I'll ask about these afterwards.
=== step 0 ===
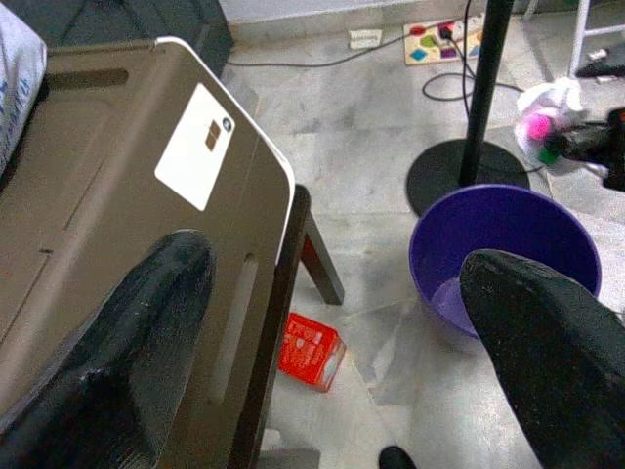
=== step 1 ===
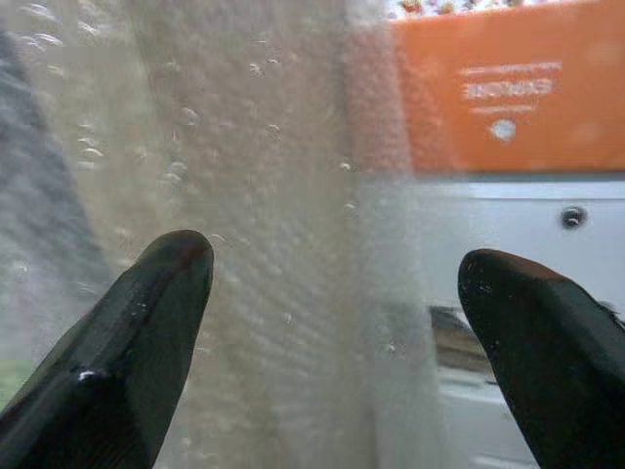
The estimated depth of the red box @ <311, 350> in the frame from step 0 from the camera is 76.0 centimetres.
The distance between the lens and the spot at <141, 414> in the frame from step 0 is 6.5 centimetres.
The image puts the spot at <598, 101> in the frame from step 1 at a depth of 32.0 centimetres.
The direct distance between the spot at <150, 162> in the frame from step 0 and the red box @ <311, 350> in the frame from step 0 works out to 55.9 centimetres.
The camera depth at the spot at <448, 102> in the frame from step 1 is 33.7 centimetres.
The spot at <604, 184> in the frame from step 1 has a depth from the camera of 35.8 centimetres.
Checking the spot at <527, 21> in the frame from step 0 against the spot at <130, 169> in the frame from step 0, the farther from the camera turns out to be the spot at <527, 21> in the frame from step 0.
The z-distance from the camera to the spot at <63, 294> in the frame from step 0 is 22.9 centimetres.
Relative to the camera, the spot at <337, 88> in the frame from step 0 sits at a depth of 121.7 centimetres.
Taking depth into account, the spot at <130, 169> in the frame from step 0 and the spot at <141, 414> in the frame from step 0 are 23.6 centimetres apart.
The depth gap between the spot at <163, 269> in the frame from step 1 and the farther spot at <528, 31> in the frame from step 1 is 22.9 centimetres.
